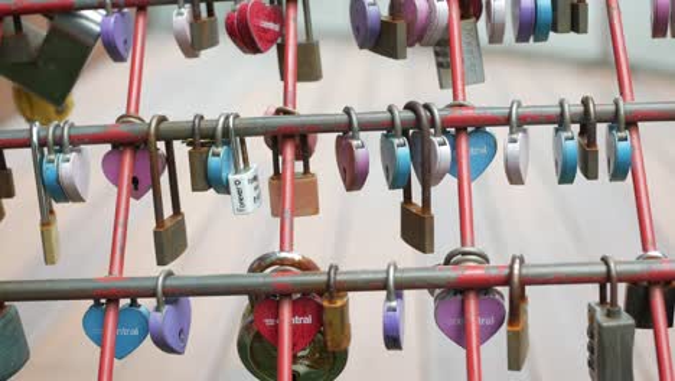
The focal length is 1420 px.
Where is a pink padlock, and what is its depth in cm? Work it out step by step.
Position in the image: (352, 155)
Opposite edges: (348, 106), (354, 189)
Apparent size = sqrt((354 - 348)^2 + (189 - 106)^2) = 83 px
Actual size: about 5.6 cm
Depth = focal length * actual size / apparent size = 1420 * 5.6 / 83 = 95.8 cm
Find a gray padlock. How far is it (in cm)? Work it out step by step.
Position in the image: (468, 57)
Opposite edges: (449, 87), (475, 19)
Apparent size = sqrt((475 - 449)^2 + (87 - 19)^2) = 73 px
Actual size: about 5.1 cm
Depth = focal length * actual size / apparent size = 1420 * 5.1 / 73 = 99.2 cm
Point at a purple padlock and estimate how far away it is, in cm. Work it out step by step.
Position in the image: (393, 313)
Opposite edges: (391, 263), (394, 349)
Apparent size = sqrt((394 - 391)^2 + (349 - 263)^2) = 86 px
Actual size: about 5.6 cm
Depth = focal length * actual size / apparent size = 1420 * 5.6 / 86 = 92.5 cm
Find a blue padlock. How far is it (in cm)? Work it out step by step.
Position in the image: (564, 146)
Opposite edges: (563, 98), (566, 182)
Apparent size = sqrt((566 - 563)^2 + (182 - 98)^2) = 84 px
Actual size: about 5.5 cm
Depth = focal length * actual size / apparent size = 1420 * 5.5 / 84 = 93.0 cm
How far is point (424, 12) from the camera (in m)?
0.980
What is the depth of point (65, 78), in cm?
107.5
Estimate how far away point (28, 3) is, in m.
1.031
